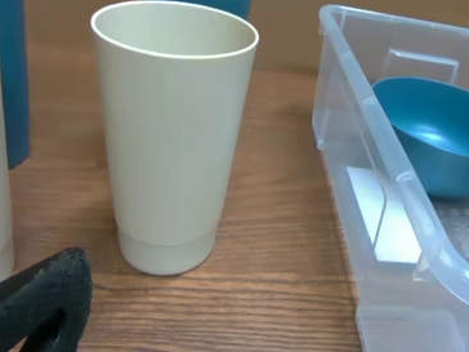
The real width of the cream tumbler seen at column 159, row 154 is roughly 74 mm.
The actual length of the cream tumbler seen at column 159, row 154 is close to 176 mm.
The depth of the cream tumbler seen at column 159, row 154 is 226 mm.
